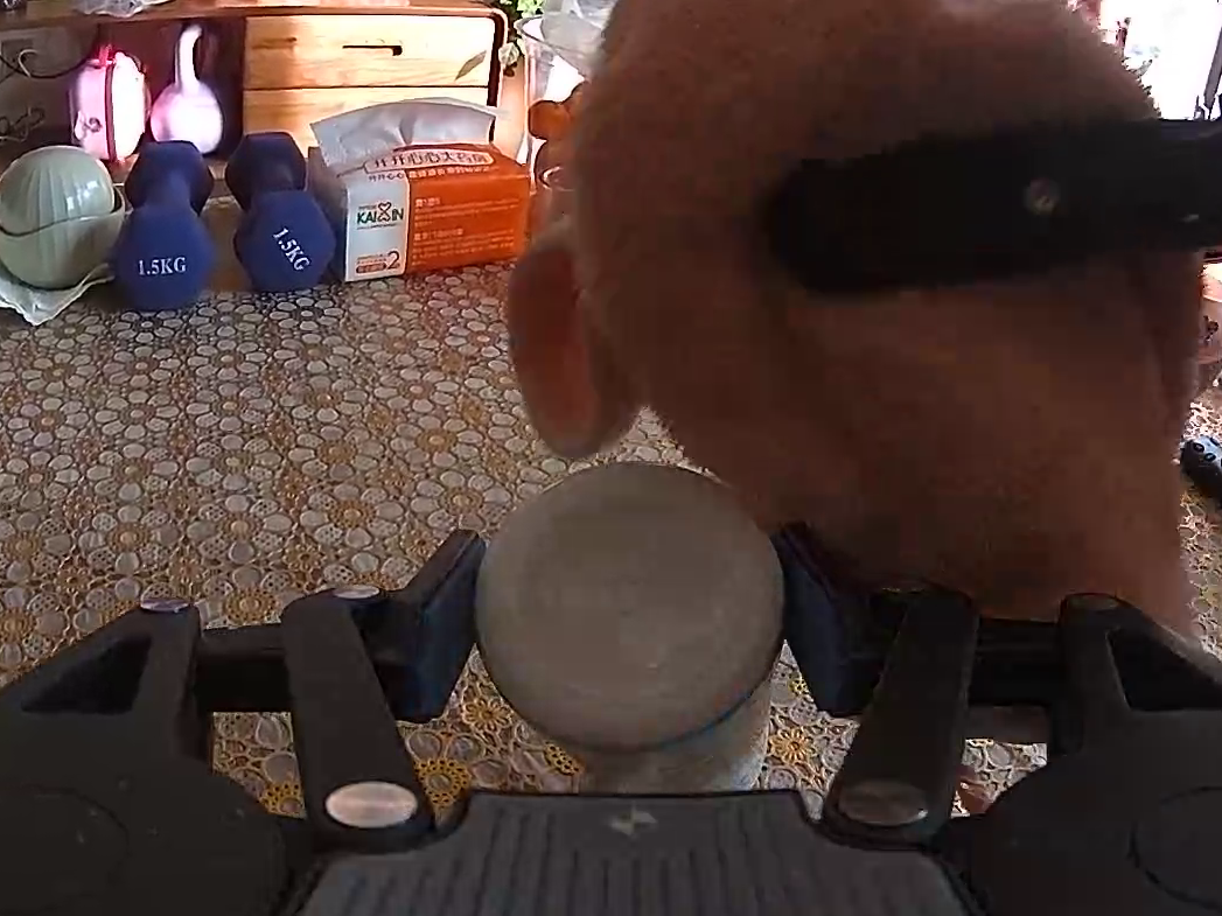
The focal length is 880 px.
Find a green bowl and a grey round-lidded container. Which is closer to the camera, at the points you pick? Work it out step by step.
Green bowl: at (55, 216), depth ≈ 43.3 cm
Grey round-lidded container: at (626, 575), depth ≈ 12.2 cm
Compare the depths: 12.2 < 43.3
Closer: grey round-lidded container
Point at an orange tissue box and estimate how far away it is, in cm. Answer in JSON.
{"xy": [428, 216], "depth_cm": 54.0}
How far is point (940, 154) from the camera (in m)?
0.11
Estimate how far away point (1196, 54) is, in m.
2.29
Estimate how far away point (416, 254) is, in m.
0.55
